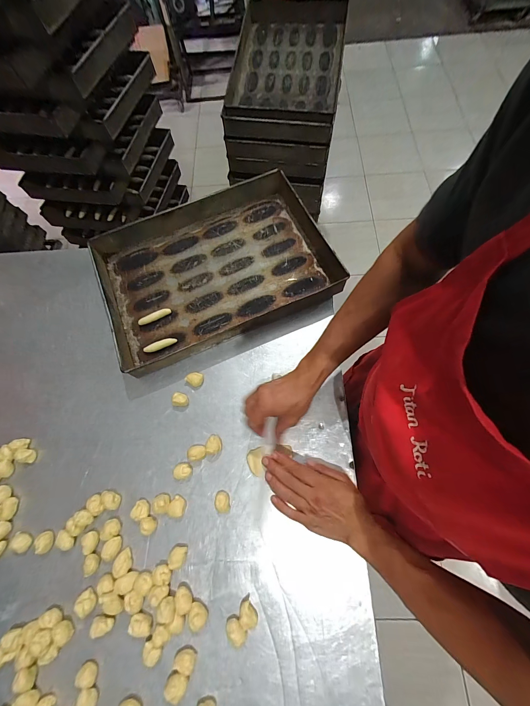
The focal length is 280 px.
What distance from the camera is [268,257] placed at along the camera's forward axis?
68.2 cm

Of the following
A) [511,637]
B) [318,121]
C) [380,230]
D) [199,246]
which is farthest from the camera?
[380,230]

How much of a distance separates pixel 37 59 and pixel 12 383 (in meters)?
0.786

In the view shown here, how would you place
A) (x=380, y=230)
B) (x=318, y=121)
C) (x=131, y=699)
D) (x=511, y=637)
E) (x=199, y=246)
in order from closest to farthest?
1. (x=511, y=637)
2. (x=131, y=699)
3. (x=199, y=246)
4. (x=318, y=121)
5. (x=380, y=230)

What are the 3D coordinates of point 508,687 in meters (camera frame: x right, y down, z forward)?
(0.228, 0.313, 0.262)

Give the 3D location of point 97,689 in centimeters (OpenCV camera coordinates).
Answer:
(-25.5, 51.4, 42.8)

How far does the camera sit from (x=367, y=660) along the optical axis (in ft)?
1.389

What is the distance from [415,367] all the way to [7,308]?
0.866 meters

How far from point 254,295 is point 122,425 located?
39.5 centimetres

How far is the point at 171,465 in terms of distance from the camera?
1.772ft

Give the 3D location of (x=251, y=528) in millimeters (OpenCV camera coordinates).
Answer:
(-23, 309, 494)

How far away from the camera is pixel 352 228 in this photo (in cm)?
173.6

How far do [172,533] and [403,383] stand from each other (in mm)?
473

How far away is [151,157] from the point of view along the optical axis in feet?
3.597

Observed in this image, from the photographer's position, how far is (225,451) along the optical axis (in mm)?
541

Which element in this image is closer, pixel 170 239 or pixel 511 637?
pixel 511 637

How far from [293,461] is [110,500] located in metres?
0.336

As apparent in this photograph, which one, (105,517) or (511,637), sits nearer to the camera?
(511,637)

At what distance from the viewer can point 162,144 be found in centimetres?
108.4

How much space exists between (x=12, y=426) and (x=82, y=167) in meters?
0.750

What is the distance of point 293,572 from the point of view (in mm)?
471

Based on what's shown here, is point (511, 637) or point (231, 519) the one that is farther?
point (231, 519)

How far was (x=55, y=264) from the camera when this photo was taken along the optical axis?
0.709m
